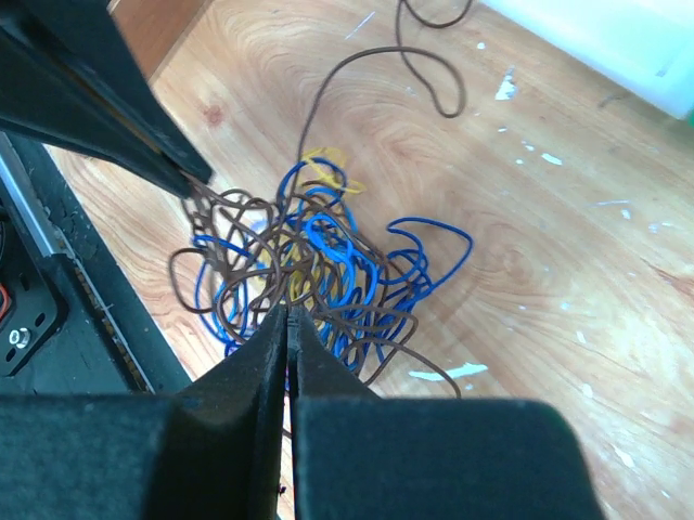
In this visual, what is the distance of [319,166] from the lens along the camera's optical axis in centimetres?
25.6

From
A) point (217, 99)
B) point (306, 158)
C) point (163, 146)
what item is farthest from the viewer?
point (217, 99)

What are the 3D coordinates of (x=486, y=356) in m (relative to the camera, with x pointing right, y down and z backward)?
(0.061, 0.042, -0.210)

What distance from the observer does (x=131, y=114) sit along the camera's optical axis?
125 millimetres

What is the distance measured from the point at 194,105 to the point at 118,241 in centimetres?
10.4

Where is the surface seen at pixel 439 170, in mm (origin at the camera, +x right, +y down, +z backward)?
(45, -44, -233)

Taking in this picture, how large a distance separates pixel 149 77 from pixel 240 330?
206 mm

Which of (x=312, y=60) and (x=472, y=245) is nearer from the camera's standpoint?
(x=472, y=245)

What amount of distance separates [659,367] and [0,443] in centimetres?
21.5

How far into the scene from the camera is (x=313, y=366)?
0.307ft

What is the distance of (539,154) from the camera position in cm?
21.8

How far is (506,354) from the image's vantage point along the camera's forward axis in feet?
0.679

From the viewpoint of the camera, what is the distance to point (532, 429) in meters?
0.033

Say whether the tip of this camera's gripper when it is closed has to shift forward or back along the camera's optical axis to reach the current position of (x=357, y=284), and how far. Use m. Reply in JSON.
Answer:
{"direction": "forward", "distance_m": 0.073}

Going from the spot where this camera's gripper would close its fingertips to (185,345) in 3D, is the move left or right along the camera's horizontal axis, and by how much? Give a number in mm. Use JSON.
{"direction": "left", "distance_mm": 77}

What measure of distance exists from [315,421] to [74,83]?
0.378ft

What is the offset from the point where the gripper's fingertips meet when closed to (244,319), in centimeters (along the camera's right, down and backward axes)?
(-3.6, 1.2, -9.1)

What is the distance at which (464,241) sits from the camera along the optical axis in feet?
0.730

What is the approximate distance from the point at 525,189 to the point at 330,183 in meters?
0.095

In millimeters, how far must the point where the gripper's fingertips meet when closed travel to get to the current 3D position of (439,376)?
96

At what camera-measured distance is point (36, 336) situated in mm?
302

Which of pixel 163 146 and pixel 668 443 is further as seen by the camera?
pixel 668 443

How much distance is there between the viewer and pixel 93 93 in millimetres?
116

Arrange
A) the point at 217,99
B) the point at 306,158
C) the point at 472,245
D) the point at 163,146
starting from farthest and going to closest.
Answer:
the point at 217,99
the point at 306,158
the point at 472,245
the point at 163,146

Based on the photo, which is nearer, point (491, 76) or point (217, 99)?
point (491, 76)

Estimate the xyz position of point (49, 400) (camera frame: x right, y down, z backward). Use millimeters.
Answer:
(-22, 10, -32)

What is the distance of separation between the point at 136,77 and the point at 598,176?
187 mm
